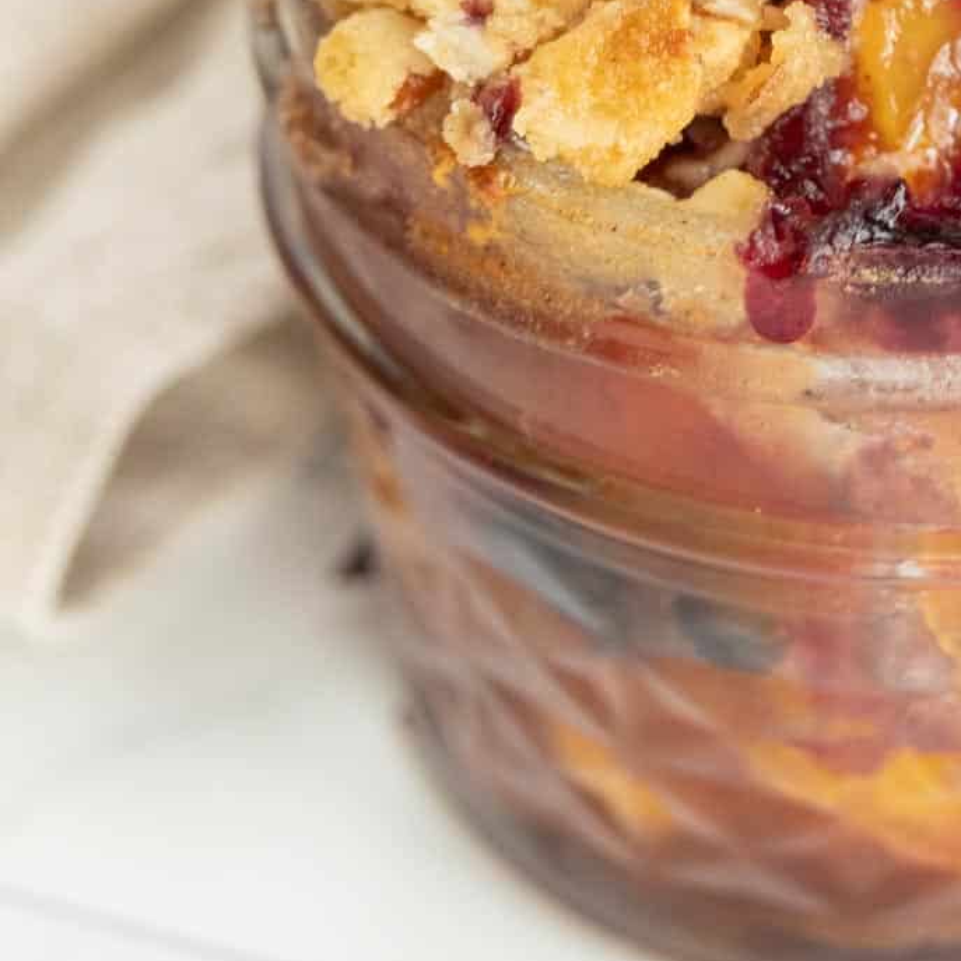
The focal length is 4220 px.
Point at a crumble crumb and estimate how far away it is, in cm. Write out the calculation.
Position in the image: (627, 81)
Opposite edges: (525, 141), (736, 18)
Span in the image = √((736 − 525)² + (141 − 18)²) = 244 px
True span ≈ 1.2 cm
Distance from the camera = focal length × true span ÷ span in the image = 4220 × 1.2 ÷ 244 = 20.8 cm
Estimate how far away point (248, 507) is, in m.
0.266
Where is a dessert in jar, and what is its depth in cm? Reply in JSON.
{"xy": [912, 228], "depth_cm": 20.7}
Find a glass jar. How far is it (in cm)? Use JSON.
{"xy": [942, 490], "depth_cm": 21.4}
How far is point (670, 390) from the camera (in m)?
0.213
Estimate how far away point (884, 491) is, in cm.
21.4
